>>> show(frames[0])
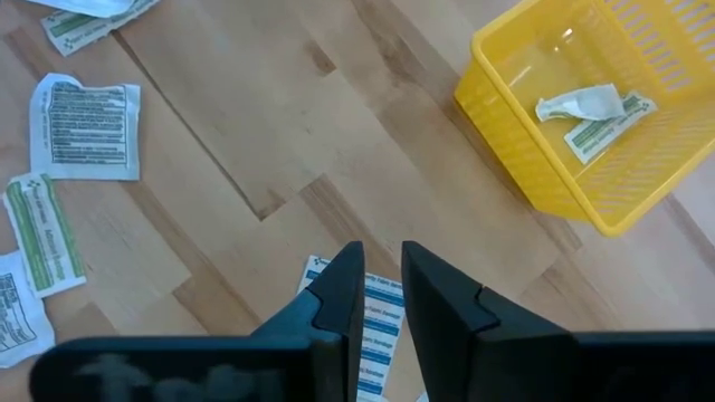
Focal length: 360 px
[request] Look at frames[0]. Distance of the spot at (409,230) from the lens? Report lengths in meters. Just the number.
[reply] 0.21
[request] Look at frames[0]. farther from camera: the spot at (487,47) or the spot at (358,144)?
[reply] spot at (358,144)
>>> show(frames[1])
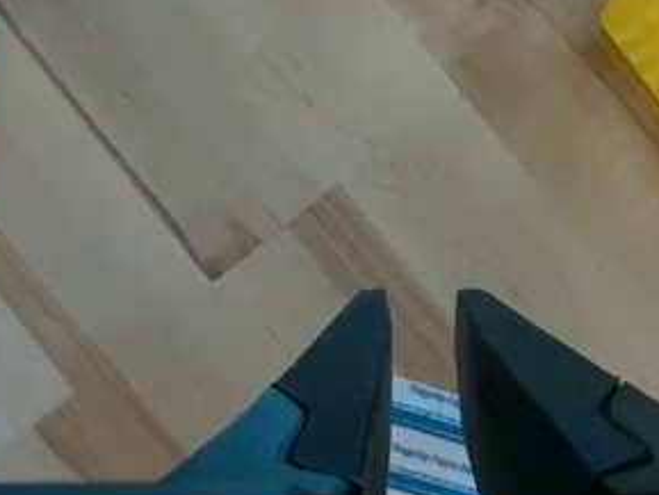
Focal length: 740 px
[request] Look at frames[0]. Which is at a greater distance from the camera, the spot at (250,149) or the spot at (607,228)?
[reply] spot at (250,149)
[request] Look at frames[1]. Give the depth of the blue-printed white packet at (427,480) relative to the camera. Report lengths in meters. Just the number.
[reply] 0.20
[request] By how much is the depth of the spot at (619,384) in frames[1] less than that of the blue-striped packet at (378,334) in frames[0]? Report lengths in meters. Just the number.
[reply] 0.12
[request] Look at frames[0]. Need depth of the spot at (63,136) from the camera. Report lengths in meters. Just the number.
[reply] 0.18
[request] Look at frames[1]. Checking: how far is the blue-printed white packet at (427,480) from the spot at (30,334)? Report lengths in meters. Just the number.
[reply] 0.11
